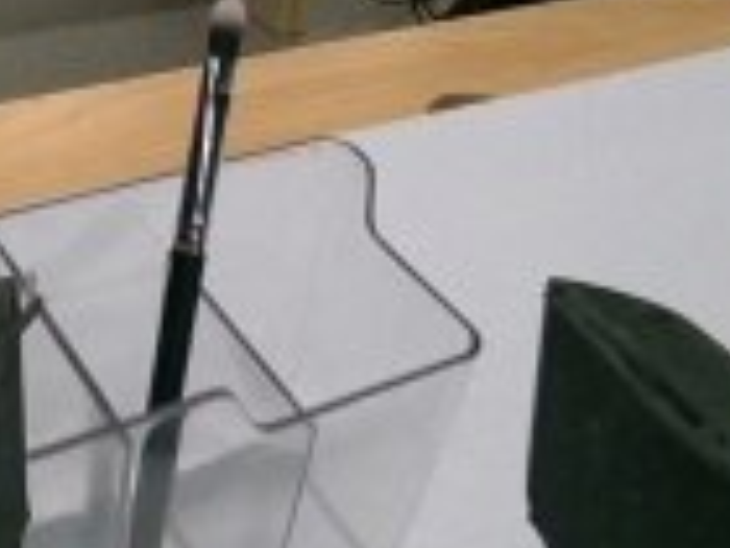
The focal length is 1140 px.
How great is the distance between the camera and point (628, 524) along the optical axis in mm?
90

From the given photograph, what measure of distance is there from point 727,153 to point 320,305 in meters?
0.284

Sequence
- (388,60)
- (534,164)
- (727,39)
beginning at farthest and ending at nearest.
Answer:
(727,39), (388,60), (534,164)

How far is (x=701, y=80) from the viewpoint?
0.550m

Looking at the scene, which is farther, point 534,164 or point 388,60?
point 388,60

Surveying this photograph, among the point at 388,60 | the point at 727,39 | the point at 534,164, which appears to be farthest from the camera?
the point at 727,39

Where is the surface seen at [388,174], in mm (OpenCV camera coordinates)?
(7, -37, 440)

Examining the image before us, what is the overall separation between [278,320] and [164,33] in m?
1.569

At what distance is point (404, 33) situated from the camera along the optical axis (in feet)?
1.900

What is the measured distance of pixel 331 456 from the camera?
226mm

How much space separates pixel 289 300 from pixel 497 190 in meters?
0.191

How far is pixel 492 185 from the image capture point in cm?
44.8

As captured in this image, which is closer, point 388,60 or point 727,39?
point 388,60

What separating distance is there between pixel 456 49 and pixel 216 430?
40.7cm

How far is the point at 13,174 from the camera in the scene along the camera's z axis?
42.7 cm

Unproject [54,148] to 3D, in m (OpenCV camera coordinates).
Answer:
(-0.125, -0.051, 0.445)

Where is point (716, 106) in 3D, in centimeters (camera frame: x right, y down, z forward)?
(15.0, -7.3, 53.2)

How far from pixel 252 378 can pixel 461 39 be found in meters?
0.387

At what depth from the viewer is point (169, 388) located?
237 mm

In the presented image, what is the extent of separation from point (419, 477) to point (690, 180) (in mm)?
263

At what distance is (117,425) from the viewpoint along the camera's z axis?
18.2 centimetres

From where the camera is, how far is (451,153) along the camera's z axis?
45.9 cm
